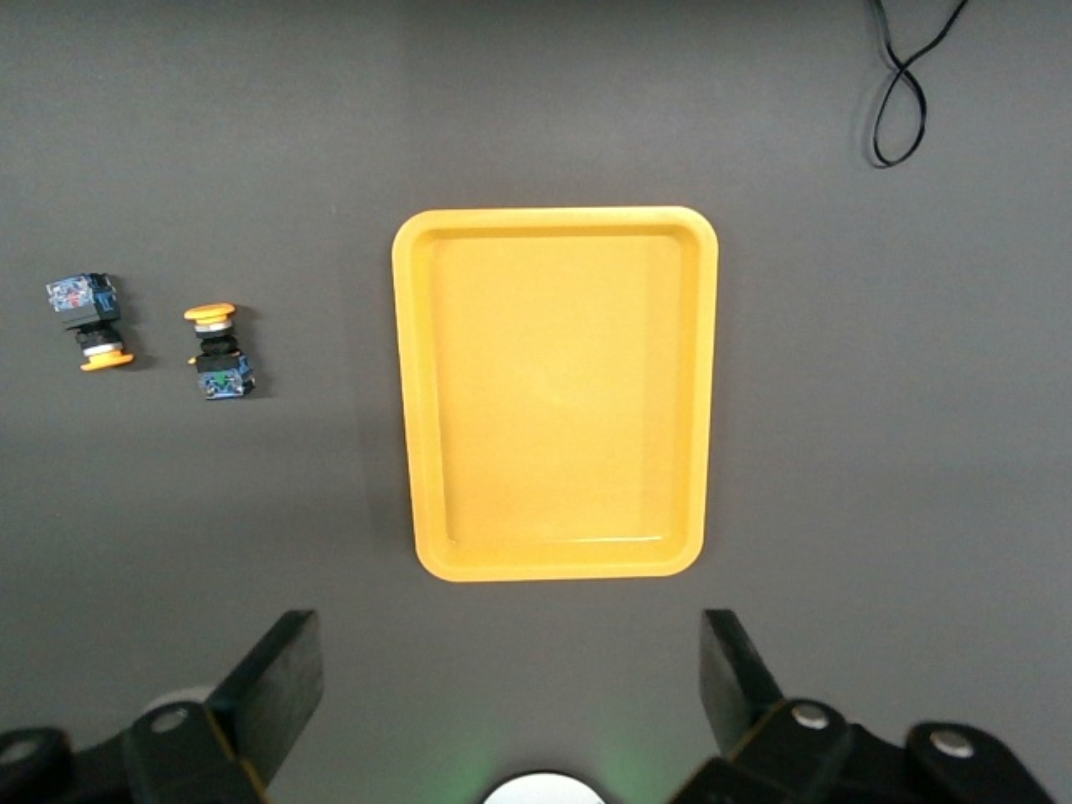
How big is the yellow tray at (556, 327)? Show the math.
Real size ~ 33.3 cm
Edges: (554, 210), (559, 577)
Size in pixels = sqrt((559 - 554)**2 + (577 - 210)**2) = 367 px
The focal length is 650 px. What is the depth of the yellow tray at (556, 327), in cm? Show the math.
Depth = focal length * real size / size in pixels = 650 * 33.3 / 367 = 59.0 cm
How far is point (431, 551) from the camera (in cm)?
60.6
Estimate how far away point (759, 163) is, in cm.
54.1
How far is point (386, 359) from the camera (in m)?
0.580
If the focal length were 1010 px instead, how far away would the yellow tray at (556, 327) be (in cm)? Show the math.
Depth = focal length * real size / size in pixels = 1010 * 33.3 / 367 = 91.6 cm
